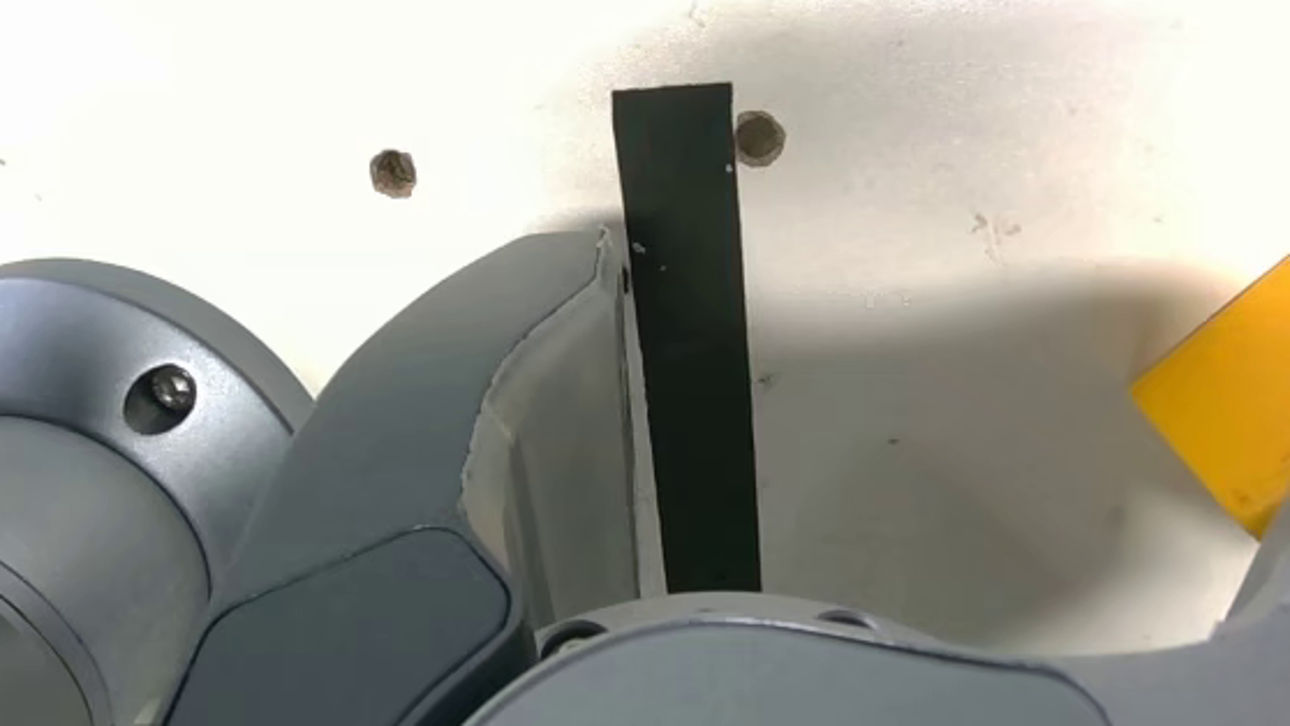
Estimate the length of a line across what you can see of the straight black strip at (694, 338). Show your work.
Physical size: about 1.9 cm
Endpoints: (641, 342), (745, 335)
Apparent size = sqrt((745 - 641)^2 + (342 - 335)^2) = 104 px
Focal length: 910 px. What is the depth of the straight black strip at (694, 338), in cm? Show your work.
Distance = focal length * physical size / apparent size = 910 * 1.9 / 104 = 16.6 cm
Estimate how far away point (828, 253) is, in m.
0.158
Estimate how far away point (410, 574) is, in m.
0.072
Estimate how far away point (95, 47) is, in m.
0.158
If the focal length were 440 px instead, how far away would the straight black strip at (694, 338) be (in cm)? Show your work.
Distance = focal length * physical size / apparent size = 440 * 1.9 / 104 = 8.0 cm
